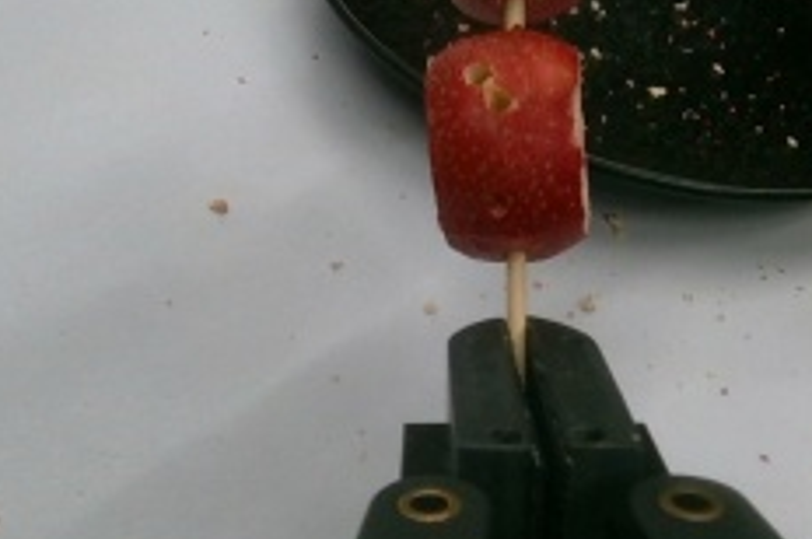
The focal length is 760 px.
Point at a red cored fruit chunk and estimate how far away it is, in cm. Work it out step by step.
Pixel: (505, 71)
Edges: (500, 32), (513, 249)
Apparent size = sqrt((513 - 500)^2 + (249 - 32)^2) = 217 px
Actual size ≈ 2.5 cm
Distance = focal length * actual size / apparent size = 760 * 2.5 / 217 = 8.8 cm
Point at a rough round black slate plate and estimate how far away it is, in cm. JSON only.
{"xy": [775, 33], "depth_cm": 24.0}
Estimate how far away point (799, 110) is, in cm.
21.3
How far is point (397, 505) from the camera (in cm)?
7.2
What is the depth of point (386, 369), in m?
0.161
